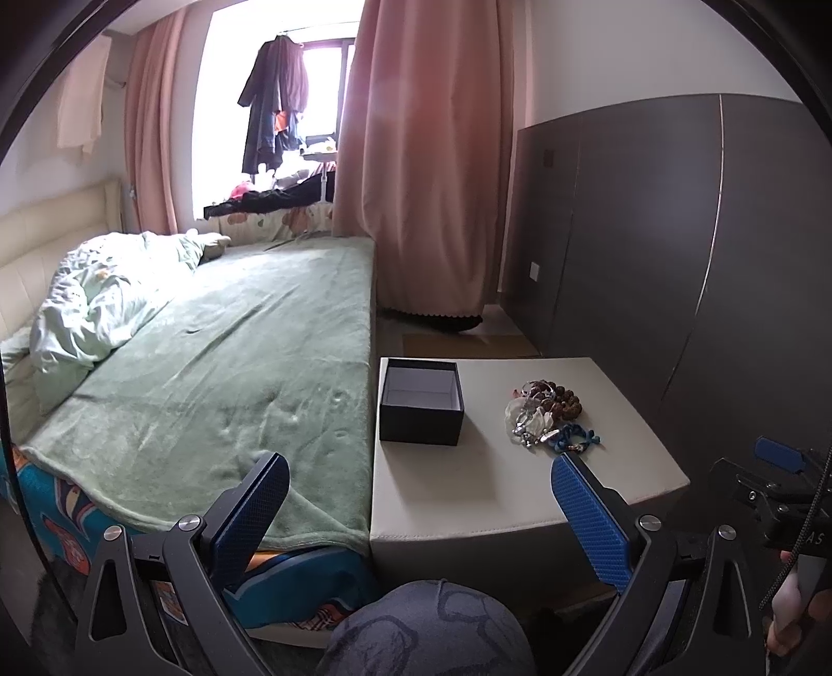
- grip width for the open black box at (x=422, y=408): 11 centimeters
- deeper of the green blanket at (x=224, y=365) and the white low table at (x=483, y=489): the green blanket
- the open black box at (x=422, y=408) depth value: 37 centimeters
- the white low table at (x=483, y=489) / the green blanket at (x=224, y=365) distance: 50 centimeters
